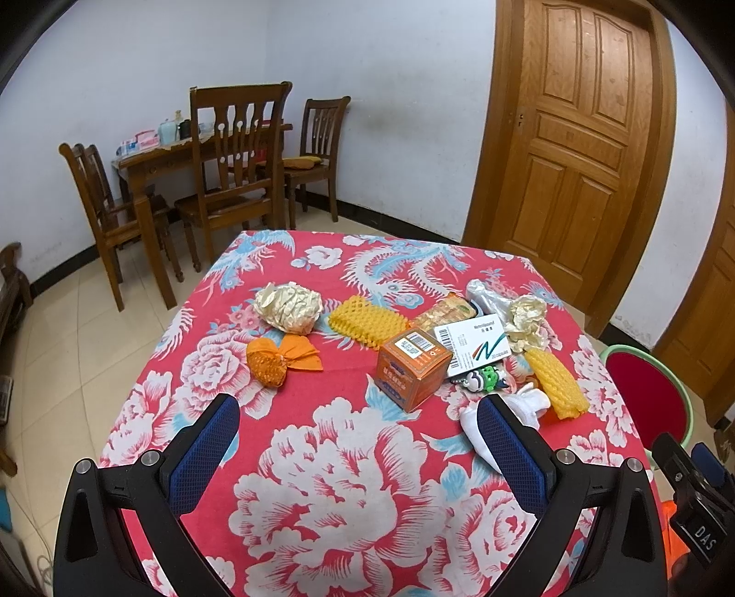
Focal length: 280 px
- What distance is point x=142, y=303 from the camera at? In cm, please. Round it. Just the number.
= 116
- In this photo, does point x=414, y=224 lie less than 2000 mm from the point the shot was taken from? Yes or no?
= Yes
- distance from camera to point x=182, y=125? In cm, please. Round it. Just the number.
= 109
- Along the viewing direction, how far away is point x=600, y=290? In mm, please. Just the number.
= 1189
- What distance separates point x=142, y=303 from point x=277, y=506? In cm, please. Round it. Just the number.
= 149
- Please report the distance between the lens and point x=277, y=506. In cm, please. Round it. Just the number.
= 16
